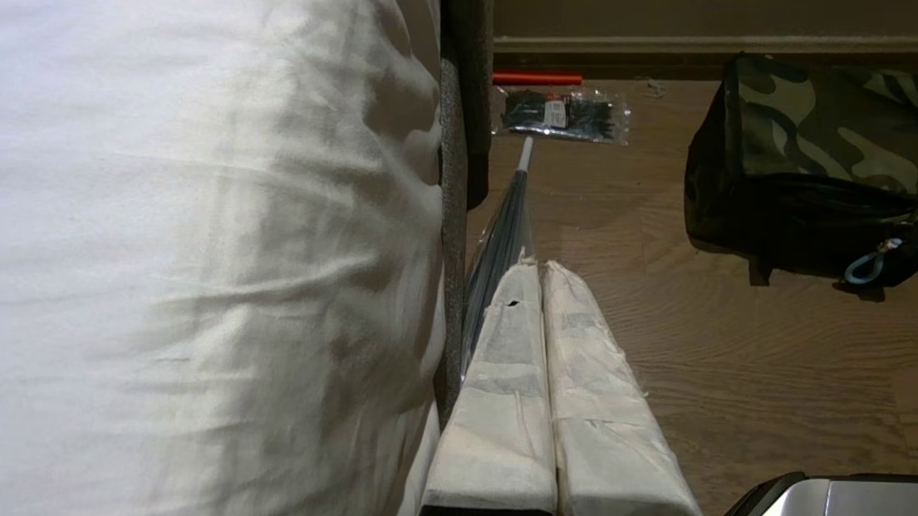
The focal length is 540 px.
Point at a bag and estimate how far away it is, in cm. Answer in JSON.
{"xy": [847, 156], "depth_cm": 62.8}
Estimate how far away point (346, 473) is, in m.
0.208
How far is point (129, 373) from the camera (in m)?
0.149
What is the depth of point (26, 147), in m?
0.169
